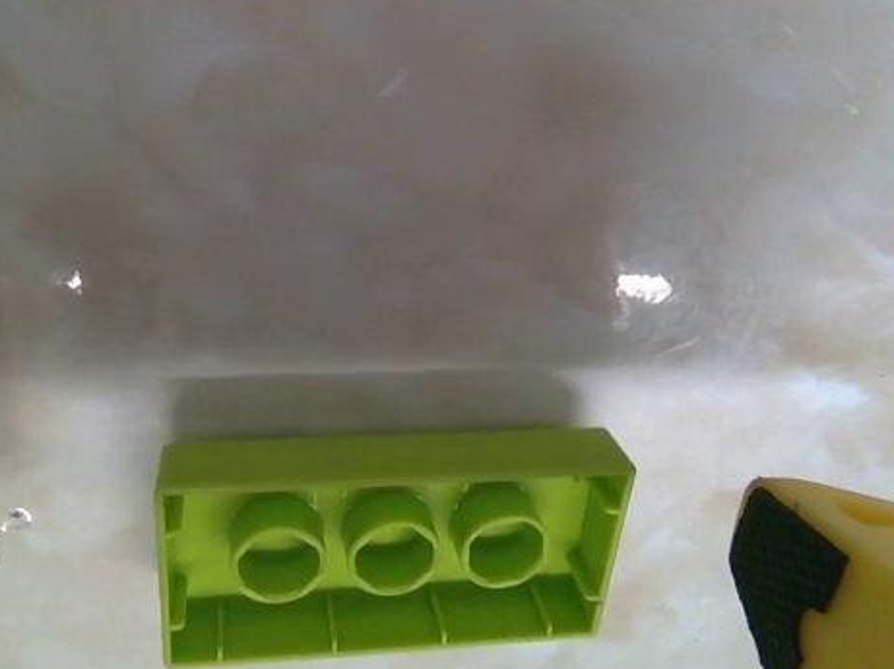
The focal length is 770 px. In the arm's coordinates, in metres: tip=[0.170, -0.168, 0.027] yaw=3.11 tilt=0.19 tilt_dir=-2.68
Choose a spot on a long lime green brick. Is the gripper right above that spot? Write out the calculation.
Long lime green brick: at (398, 541)
Spot straight below the gripper: (345, 466)
Gap right in the image ≈ 0.009 m
Gap up in the image ≈ -0.017 m
Image right, in the arm's axes = (cos(yaw), sin(yaw)) = (cos(3.11), sin(3.11)) = (-1.000, 0.032)
Image up, in the arm's axes = (-sin(yaw), cos(yaw)) = (-0.032, -1.000)
Move = gap right * image right + gap up * image up = 0.009 * (-1.000, 0.032) + (-0.017) * (-0.032, -1.000) = (-0.008, 0.017) m
Goal = tip + move = (0.170, -0.168) + (-0.008, 0.017) = (0.162, -0.151) m
Length of the move = sqrt((-0.008)^2 + 0.017^2) = 0.019 m
Lined up (within 0.02 m)? 0.019 < 0.02, so yes
